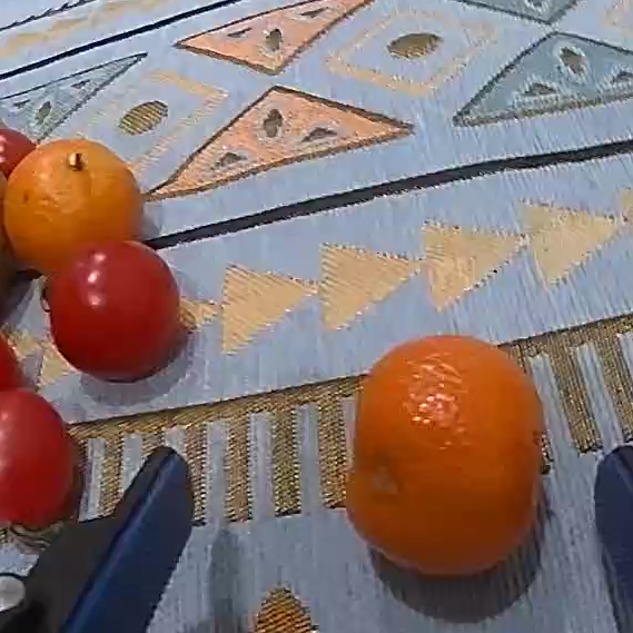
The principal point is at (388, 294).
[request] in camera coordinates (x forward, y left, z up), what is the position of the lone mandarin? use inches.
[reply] (4.0, -0.3, -1.0)
